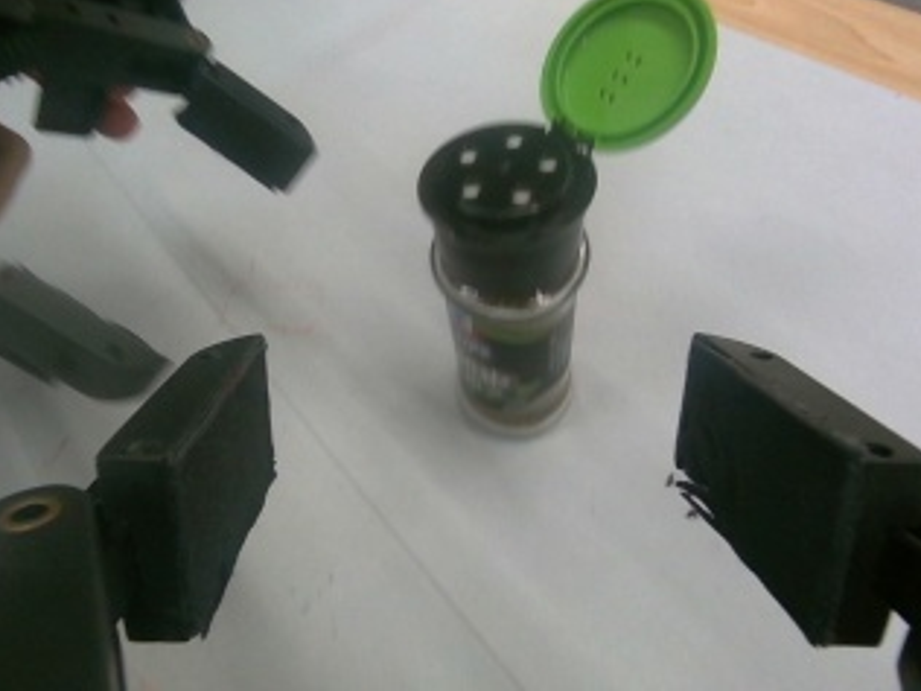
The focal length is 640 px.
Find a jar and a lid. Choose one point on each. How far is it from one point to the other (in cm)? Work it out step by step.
Jar: at (511, 322), depth ≈ 16.3 cm
Lid: at (628, 68), depth ≈ 15.0 cm
Difference across the image ≈ 6.5 cm
Depth difference = 16.3 - 15.0 = 1.3 cm
Straight-line distance = √(difference across the image² + depth difference²) = √(6.5² + 1.3²) = 6.6 cm
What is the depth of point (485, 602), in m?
0.194
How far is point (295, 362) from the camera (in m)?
0.252
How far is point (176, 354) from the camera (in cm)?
26.2
